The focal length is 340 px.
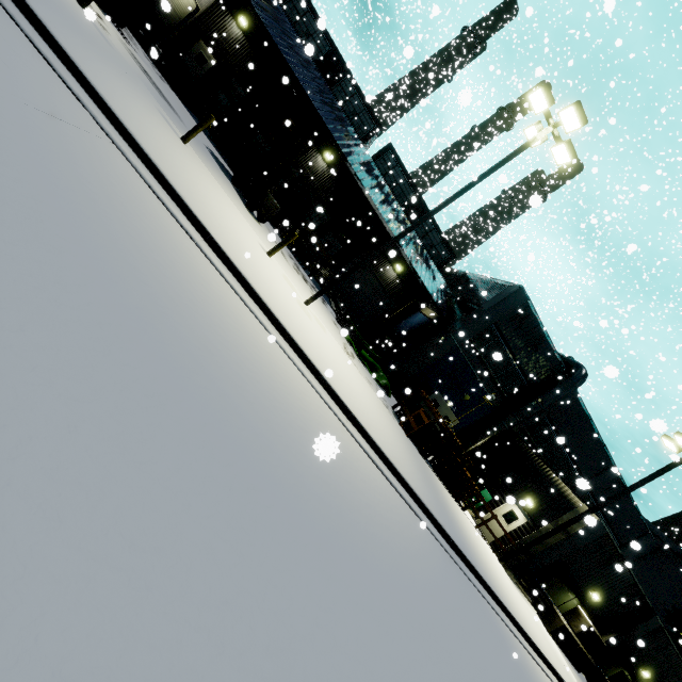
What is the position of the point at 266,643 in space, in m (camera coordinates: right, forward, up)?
(-0.54, 2.48, -2.19)

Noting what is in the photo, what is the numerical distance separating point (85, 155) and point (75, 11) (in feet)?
23.2

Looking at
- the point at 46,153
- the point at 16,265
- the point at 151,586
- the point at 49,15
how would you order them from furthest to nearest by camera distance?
the point at 49,15 > the point at 46,153 > the point at 16,265 > the point at 151,586

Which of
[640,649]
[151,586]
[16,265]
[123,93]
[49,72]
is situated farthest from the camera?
[640,649]

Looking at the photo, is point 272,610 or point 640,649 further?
point 640,649

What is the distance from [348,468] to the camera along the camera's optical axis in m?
6.35

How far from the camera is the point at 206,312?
499 centimetres

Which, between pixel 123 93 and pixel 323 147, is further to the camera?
pixel 323 147

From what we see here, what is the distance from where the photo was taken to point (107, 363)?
2750mm

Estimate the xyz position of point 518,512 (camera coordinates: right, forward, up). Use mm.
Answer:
(9536, 18328, -9193)

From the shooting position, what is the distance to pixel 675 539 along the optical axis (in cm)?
4666

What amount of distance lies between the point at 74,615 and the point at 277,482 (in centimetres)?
235

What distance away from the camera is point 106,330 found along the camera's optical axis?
2.96 meters

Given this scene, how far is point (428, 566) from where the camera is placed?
23.1 ft

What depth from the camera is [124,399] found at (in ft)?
8.82

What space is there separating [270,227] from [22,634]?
18859mm

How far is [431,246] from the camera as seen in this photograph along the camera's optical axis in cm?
2978

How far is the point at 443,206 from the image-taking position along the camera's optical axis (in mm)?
11234

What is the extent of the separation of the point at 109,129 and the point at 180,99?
1566cm

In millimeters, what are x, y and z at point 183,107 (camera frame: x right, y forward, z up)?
(-7980, 17312, 11875)

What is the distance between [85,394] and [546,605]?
2332 cm

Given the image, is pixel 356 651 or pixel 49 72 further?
pixel 49 72

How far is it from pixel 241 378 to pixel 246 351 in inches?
33.9
